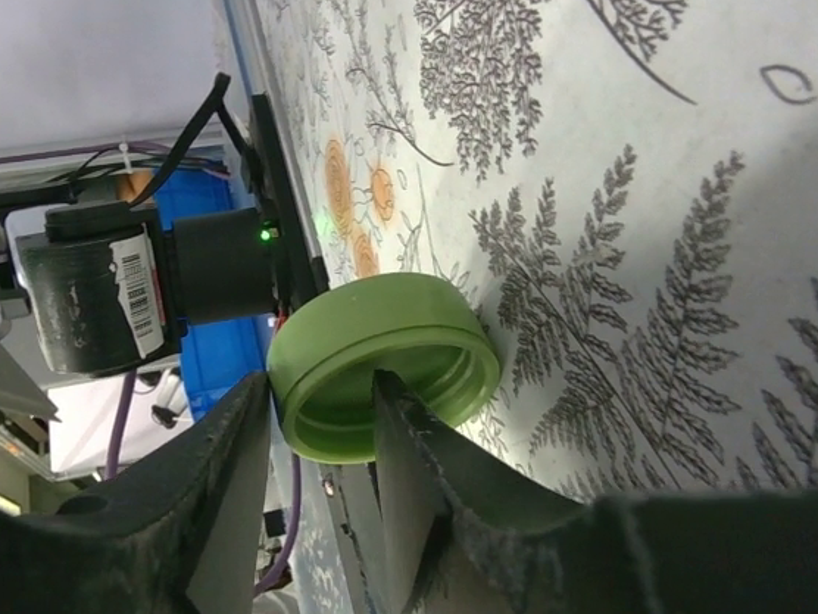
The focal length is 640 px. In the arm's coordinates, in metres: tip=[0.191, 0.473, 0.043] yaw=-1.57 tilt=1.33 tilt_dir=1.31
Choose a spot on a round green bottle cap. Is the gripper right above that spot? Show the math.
Round green bottle cap: pixel (395, 323)
Where the gripper would land: (428, 359)
Offset right in the image ≈ 0.010 m (measured parallel to the ground, though from here the point appears left of the landing spot)
Offset up in the image ≈ 0.020 m
Image right, in the arm's axes = (cos(yaw), sin(yaw)) = (cos(-1.57), sin(-1.57)) = (0.001, -1.000)
Image up, in the arm's axes = (-sin(yaw), cos(yaw)) = (1.000, 0.001)
Move = offset right * image right + offset up * image up = 0.010 * (0.001, -1.000) + 0.020 * (1.000, 0.001) = (0.020, -0.010) m
New position = tip + move = (0.191, 0.473) + (0.020, -0.010) = (0.211, 0.463) m
Length of the move = sqrt(0.020^2 + (-0.010)^2) = 0.022 m
Lined up (within 0.02 m)? 0.022 >= 0.02, so no
